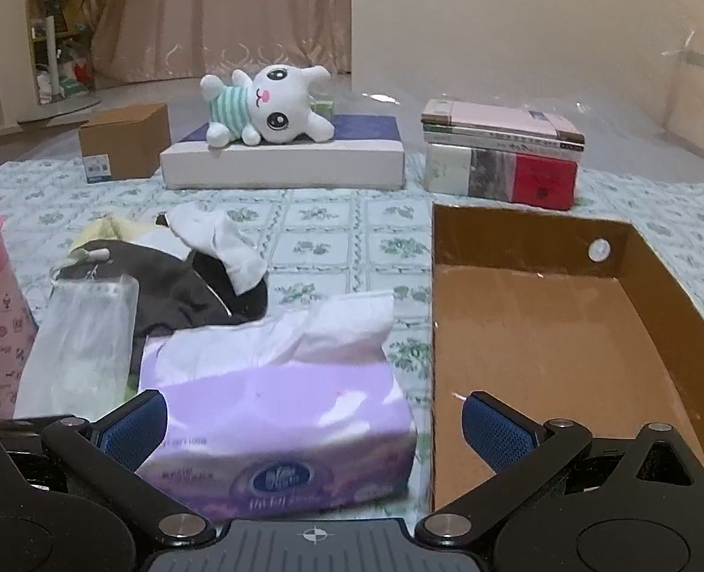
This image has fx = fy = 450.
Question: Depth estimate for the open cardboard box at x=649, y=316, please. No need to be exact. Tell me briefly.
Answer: That's 34 centimetres.

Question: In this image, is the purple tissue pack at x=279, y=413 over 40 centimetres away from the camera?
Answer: no

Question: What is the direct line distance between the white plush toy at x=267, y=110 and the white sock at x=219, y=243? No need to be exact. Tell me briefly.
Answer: About 30 centimetres apart.

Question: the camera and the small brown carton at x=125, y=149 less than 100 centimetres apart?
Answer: yes

